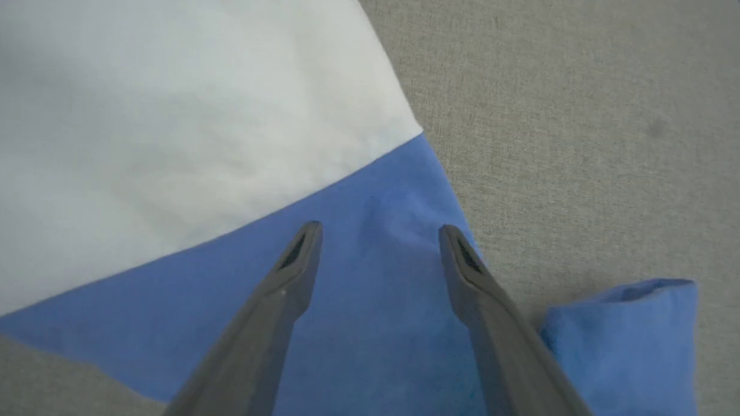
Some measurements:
I wonder if the point at (176, 366) is further away from the camera than the point at (610, 259).
no
I wonder if the point at (125, 384) is further away from the camera than the point at (540, 51).
no
I wonder if the point at (559, 227) is further away from the camera than the point at (489, 28).
no
the depth at the point at (495, 339) in meters? Number only.
0.066
What's the length of the vector from the point at (125, 384) to the point at (489, 28) in meters? Number only.
0.227
Checking: how far is the point at (540, 51) from the point at (610, 259) in meters? Number only.
0.112
Please compute the straight-line distance between the point at (559, 227) and the point at (495, 339). (in meters) Number only.
0.090
